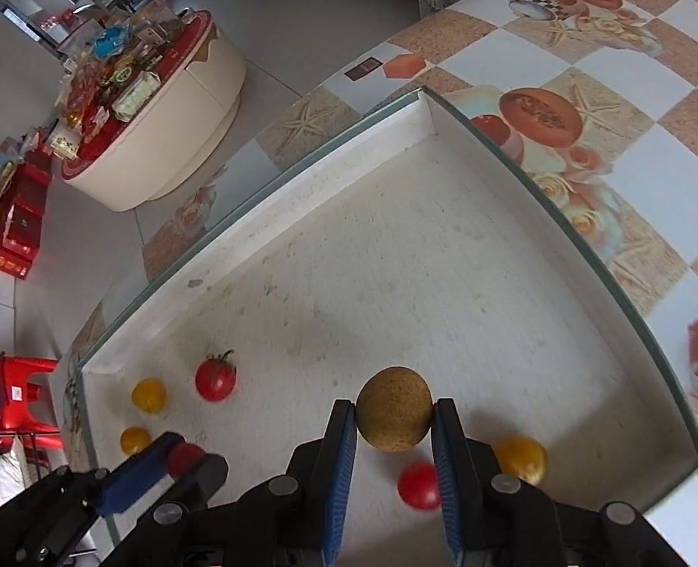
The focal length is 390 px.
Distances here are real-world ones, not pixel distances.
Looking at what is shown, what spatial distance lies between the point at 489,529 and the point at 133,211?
5.306ft

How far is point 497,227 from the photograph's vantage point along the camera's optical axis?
0.170 m

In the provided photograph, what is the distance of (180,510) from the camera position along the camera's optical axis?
67 millimetres

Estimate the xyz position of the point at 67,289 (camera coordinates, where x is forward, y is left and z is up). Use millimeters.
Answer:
(1472, 1338, 7)

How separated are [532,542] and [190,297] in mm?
224

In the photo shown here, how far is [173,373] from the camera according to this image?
0.219m

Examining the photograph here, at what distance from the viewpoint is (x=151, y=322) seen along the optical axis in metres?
0.227

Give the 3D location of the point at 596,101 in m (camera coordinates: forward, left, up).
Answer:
(0.173, -0.139, 0.111)

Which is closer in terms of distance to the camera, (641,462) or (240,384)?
(641,462)

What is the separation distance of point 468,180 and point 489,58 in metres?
0.107

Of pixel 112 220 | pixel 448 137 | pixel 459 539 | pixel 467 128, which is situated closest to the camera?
pixel 459 539

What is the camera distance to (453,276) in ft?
0.558

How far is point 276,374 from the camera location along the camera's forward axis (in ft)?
0.617

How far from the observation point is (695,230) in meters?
0.130

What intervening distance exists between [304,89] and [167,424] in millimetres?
1211

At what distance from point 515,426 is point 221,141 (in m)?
1.349

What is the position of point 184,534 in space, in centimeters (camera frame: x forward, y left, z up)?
(6.1, 3.5, -4.9)

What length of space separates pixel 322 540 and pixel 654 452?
0.456 feet

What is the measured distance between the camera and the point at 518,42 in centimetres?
20.9

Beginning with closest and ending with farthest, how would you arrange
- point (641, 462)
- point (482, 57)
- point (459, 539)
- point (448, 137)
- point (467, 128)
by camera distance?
point (459, 539) < point (641, 462) < point (467, 128) < point (448, 137) < point (482, 57)

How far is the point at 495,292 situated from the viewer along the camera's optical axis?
160 mm

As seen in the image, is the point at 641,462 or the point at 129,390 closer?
the point at 641,462

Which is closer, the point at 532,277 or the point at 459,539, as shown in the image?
the point at 459,539
